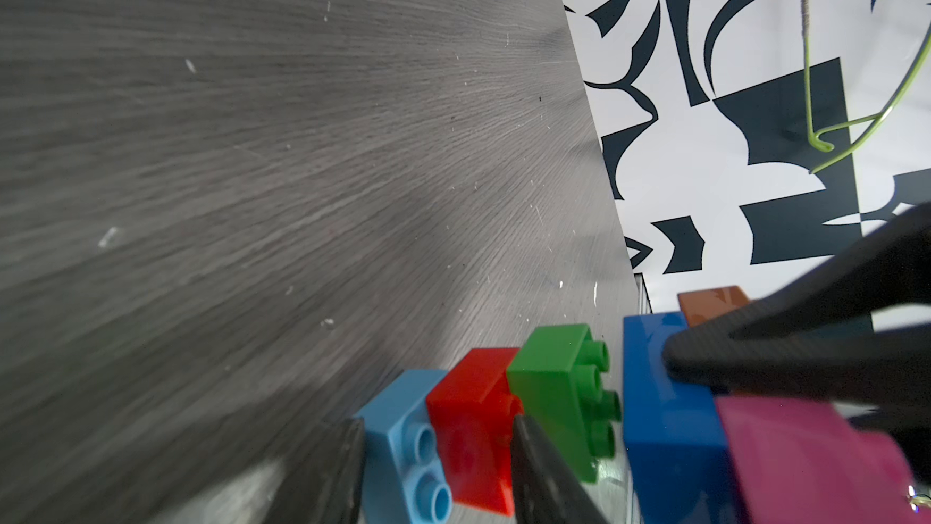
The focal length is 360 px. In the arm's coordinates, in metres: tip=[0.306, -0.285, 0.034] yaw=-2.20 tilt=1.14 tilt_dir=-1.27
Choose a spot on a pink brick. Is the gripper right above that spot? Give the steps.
Pink brick: pixel (816, 473)
Spot straight below the gripper: (426, 442)
Gap right in the image ≈ 0.002 m
Gap up in the image ≈ 0.002 m
Image right, in the arm's axes = (cos(yaw), sin(yaw)) = (cos(-2.20), sin(-2.20)) = (-0.589, -0.808)
Image up, in the arm's axes = (-sin(yaw), cos(yaw)) = (0.808, -0.589)
Move = gap right × image right + gap up × image up = 0.002 × (-0.589, -0.808) + 0.002 × (0.808, -0.589) = (0.000, -0.003) m
Target = tip + move = (0.306, -0.285) + (0.000, -0.003) = (0.306, -0.288) m
Length of the move = √(0.000² + (-0.003)²) = 0.003 m
Lined up (within 0.02 m)? 0.003 < 0.02, so yes
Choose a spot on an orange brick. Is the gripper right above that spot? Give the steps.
Orange brick: pixel (711, 302)
Spot straight below the gripper: (426, 442)
Gap right in the image ≈ 0.056 m
Gap up in the image ≈ 0.035 m
Image right, in the arm's axes = (cos(yaw), sin(yaw)) = (cos(-2.20), sin(-2.20)) = (-0.589, -0.808)
Image up, in the arm's axes = (-sin(yaw), cos(yaw)) = (0.808, -0.589)
Move = gap right × image right + gap up × image up = 0.056 × (-0.589, -0.808) + 0.035 × (0.808, -0.589) = (-0.005, -0.066) m
Target = tip + move = (0.306, -0.285) + (-0.005, -0.066) = (0.301, -0.351) m
Length of the move = √((-0.005)² + (-0.066)²) = 0.066 m
Lined up (within 0.02 m)? 0.066 ≥ 0.02, so no
